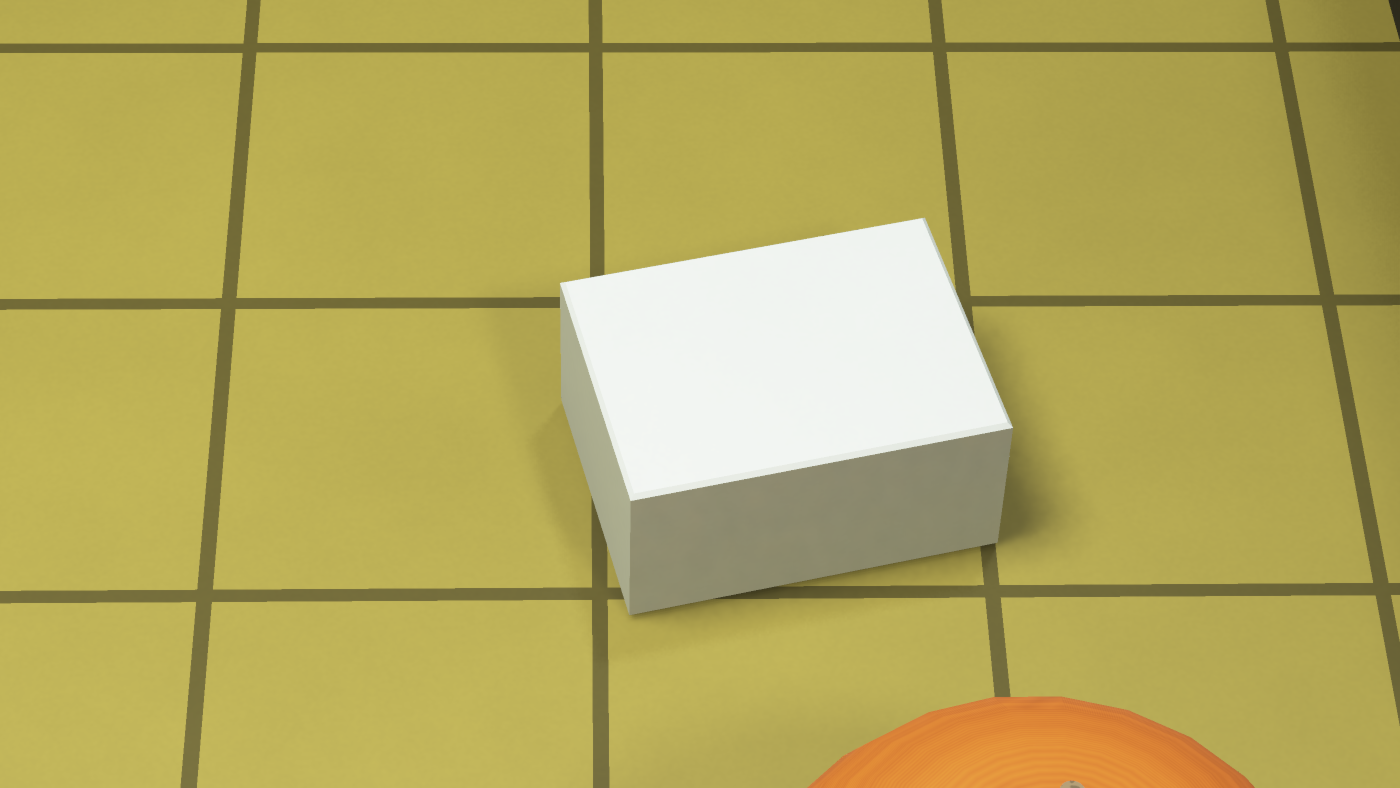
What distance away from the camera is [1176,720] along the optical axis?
43.3 cm

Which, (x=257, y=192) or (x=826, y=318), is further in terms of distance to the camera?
(x=257, y=192)

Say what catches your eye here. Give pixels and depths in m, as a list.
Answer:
- block [781,414]: 0.433 m

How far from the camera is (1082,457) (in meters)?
0.46

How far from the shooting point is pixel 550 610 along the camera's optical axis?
442 millimetres

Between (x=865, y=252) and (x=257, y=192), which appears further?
(x=257, y=192)

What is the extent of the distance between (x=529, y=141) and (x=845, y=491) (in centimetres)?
8.7

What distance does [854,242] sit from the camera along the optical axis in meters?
0.45

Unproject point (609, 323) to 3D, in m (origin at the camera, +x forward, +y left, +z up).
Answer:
(0.442, 0.011, 0.009)

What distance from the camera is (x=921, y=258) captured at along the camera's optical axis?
45.0cm

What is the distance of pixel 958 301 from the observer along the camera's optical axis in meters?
0.45

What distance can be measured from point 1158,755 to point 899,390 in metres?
0.09

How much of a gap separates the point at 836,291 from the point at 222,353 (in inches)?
3.24

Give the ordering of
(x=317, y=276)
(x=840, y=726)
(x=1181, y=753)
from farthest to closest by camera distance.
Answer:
1. (x=317, y=276)
2. (x=840, y=726)
3. (x=1181, y=753)

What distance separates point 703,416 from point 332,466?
53 mm

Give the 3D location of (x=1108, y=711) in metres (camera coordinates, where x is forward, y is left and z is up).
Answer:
(0.370, -0.042, -0.033)

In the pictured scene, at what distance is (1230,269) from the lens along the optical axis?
0.48 m

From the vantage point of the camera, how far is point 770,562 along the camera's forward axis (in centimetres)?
44.1
